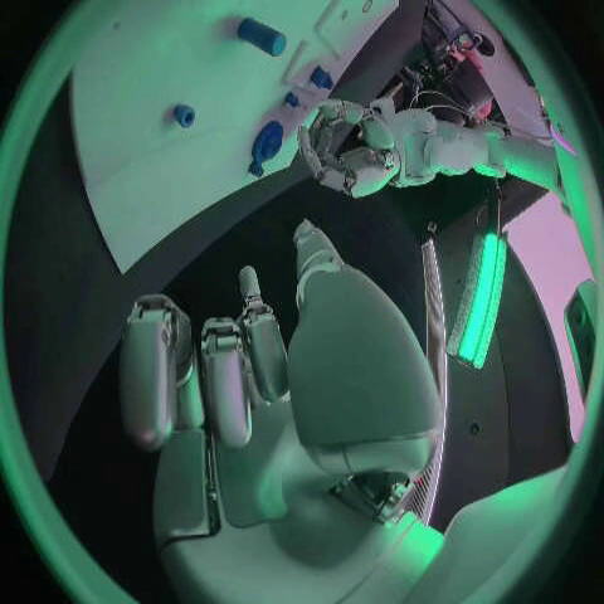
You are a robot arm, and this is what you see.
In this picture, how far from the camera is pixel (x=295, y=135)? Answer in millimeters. Around 278 millimeters.
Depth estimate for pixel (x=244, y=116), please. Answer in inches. Depth: 5.9 inches.
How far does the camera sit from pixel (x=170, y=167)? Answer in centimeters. Somewhere near 11.9 centimeters.
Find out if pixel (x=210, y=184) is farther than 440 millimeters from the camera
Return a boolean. false
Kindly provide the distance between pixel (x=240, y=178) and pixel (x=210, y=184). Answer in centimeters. approx 7.0 centimeters
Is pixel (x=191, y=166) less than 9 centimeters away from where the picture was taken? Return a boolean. false
